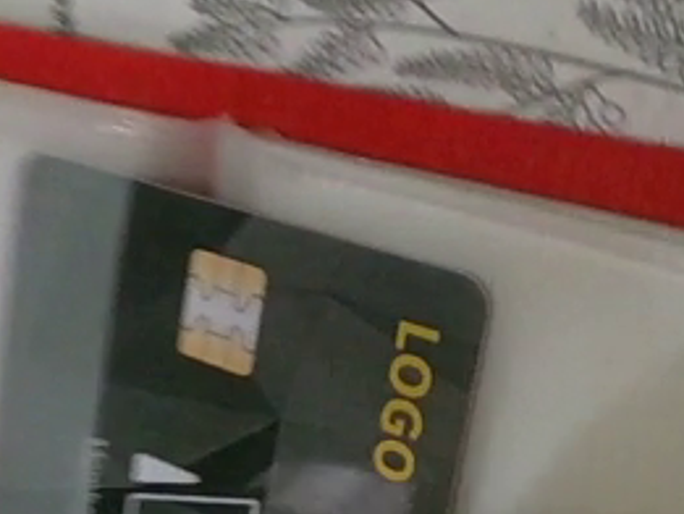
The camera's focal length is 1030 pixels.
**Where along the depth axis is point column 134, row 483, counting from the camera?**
Close to 11.4 cm.

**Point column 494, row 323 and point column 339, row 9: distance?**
Approximately 3.5 cm.

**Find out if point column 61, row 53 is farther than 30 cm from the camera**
No

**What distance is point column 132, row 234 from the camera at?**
Maybe 11.1 cm.

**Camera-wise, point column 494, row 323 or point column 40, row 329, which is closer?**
Point column 494, row 323 is in front.

